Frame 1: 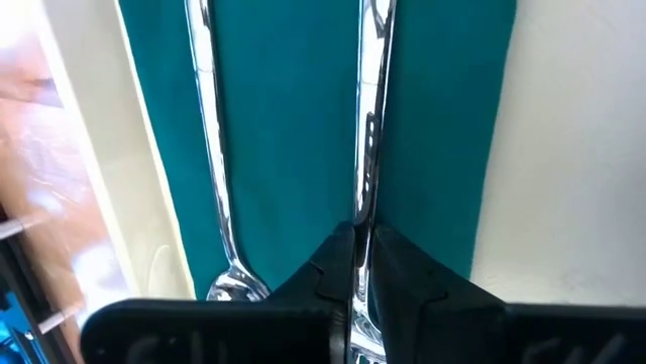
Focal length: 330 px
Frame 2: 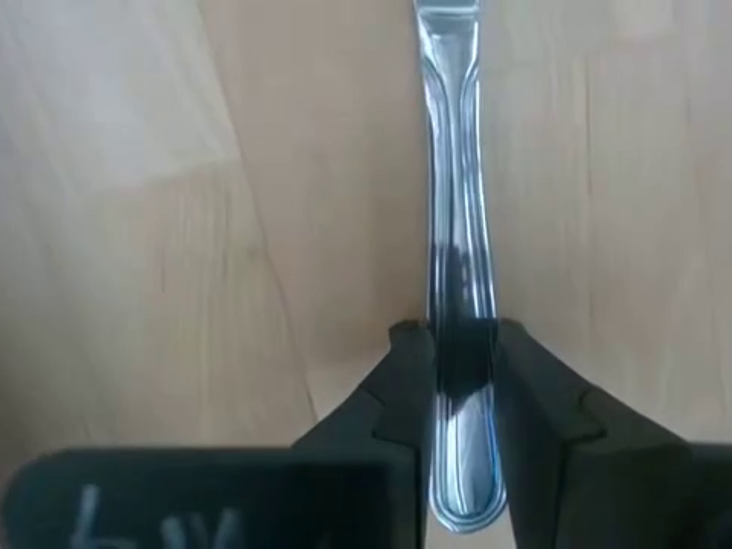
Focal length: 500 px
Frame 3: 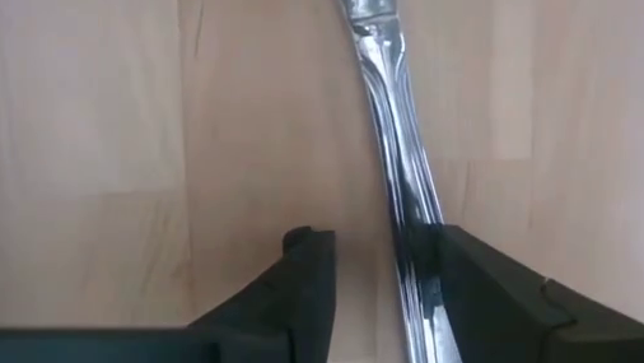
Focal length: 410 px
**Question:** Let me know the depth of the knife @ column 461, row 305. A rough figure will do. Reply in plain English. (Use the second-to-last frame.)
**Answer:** The estimated depth of the knife @ column 461, row 305 from the camera is 86mm.

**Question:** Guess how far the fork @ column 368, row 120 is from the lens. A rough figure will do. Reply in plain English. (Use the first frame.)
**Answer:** The fork @ column 368, row 120 is at a depth of 97mm.

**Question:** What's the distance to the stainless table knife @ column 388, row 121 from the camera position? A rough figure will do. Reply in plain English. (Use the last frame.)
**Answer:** The depth of the stainless table knife @ column 388, row 121 is 84mm.

